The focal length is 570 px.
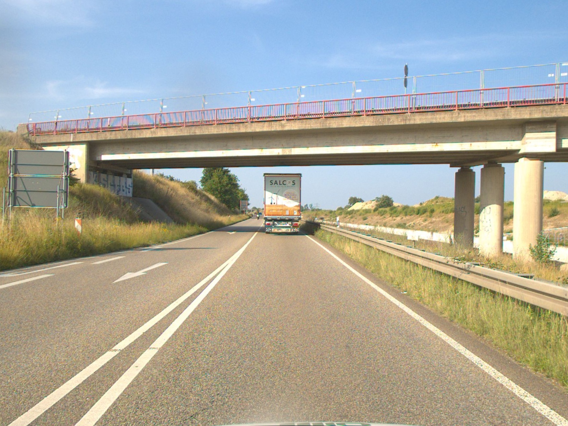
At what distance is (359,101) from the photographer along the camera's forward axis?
104 ft

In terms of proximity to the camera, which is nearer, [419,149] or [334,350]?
[334,350]

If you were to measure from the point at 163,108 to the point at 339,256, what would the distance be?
22.6m

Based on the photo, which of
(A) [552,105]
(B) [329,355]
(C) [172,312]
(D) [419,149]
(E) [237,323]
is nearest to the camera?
(B) [329,355]

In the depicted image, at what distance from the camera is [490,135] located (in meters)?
29.5

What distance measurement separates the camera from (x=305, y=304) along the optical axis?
389 inches

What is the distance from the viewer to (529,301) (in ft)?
24.0

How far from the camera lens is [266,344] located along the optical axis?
6823 millimetres

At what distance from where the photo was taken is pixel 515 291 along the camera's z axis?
25.2 feet

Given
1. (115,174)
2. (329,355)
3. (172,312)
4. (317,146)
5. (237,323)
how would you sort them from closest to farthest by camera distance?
(329,355) < (237,323) < (172,312) < (317,146) < (115,174)

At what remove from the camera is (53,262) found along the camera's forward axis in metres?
18.0

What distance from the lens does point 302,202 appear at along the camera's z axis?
3860 centimetres

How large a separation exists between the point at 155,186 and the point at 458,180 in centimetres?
3353

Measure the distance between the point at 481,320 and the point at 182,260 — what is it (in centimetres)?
1266

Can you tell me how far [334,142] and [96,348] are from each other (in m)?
28.2

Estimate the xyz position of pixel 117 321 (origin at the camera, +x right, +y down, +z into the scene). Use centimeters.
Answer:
(-233, 144, 809)

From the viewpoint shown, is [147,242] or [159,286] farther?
[147,242]

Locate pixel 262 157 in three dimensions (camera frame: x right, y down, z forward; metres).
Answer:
(-1.49, -3.61, 38.92)

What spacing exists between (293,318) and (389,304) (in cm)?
231

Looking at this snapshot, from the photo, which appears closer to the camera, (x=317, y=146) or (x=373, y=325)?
(x=373, y=325)

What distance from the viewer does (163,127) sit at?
3847 centimetres

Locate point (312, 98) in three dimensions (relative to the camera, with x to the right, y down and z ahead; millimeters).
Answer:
(1648, -6399, 33521)

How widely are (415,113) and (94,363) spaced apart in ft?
87.8
